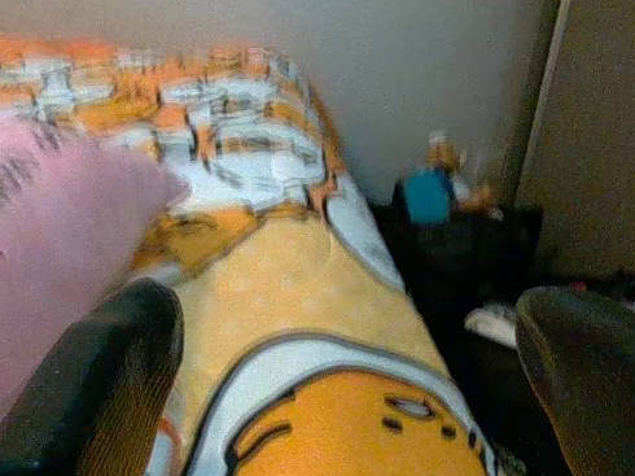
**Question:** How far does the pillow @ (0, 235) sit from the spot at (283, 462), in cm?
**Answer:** 15.3 centimeters

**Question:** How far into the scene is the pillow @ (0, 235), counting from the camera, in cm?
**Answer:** 21.2 centimeters

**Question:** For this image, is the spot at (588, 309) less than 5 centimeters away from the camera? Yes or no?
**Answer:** no

